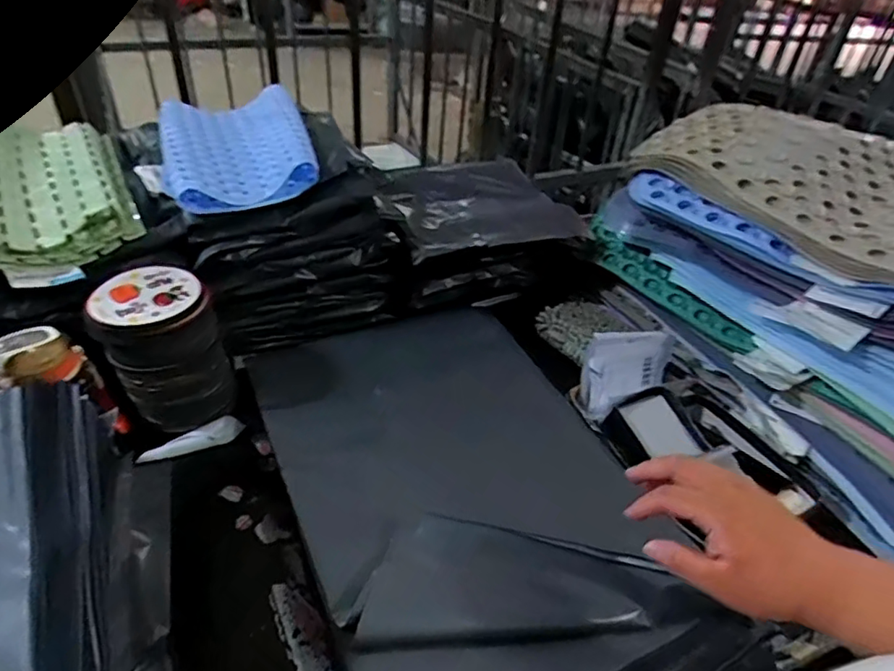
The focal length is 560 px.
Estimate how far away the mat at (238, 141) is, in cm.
90.2
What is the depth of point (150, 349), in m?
0.70
